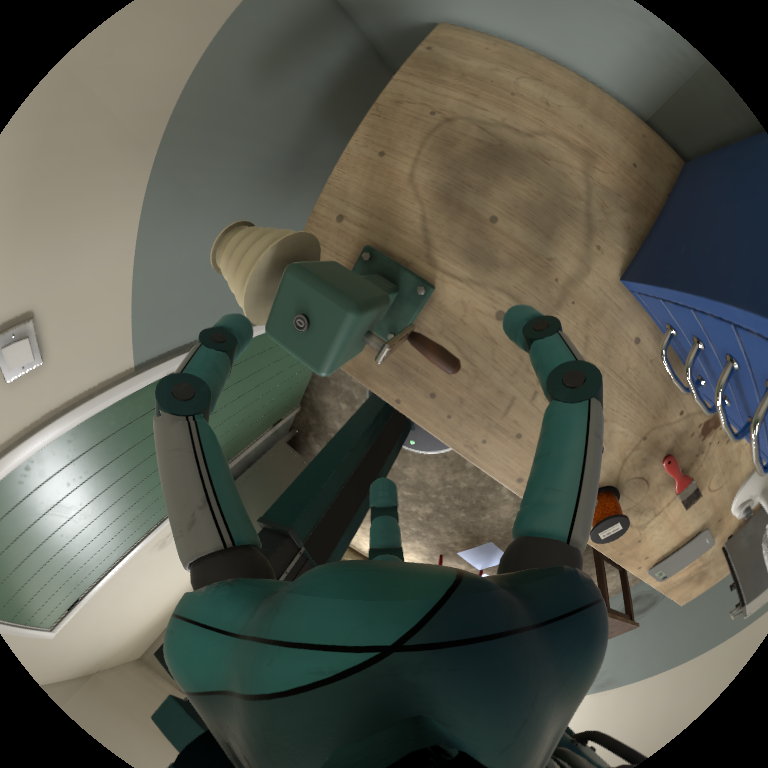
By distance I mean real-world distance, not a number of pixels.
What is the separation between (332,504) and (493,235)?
67.2 centimetres

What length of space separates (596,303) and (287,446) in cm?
181.9

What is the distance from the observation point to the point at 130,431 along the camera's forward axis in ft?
1.605

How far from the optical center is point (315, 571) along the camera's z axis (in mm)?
30

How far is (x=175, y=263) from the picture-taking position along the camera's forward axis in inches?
15.25

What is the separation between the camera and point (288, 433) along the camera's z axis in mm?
1835

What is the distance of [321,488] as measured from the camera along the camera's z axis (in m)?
0.629

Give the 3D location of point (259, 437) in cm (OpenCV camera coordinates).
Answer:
(-71.2, 30.6, 145.1)

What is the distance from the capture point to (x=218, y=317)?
0.610 metres

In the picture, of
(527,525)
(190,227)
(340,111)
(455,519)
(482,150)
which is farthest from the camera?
(455,519)

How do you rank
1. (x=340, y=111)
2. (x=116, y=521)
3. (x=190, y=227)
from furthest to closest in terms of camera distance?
(x=116, y=521), (x=340, y=111), (x=190, y=227)

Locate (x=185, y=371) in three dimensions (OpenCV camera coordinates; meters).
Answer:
(-0.063, -0.004, 0.072)

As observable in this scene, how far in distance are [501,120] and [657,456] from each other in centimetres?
60.3

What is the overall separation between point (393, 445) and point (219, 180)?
990 millimetres

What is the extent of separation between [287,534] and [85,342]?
557mm

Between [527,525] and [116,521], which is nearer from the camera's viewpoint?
[527,525]

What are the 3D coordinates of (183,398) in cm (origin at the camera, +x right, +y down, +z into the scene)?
(-5.6, 0.4, 6.4)

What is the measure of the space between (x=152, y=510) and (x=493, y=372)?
1229 mm

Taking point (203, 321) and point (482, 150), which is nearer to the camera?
point (482, 150)

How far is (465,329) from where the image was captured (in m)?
0.373

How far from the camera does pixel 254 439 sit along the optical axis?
1.404 meters

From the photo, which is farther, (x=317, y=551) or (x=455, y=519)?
(x=455, y=519)

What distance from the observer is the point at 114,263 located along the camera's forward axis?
26.1 cm
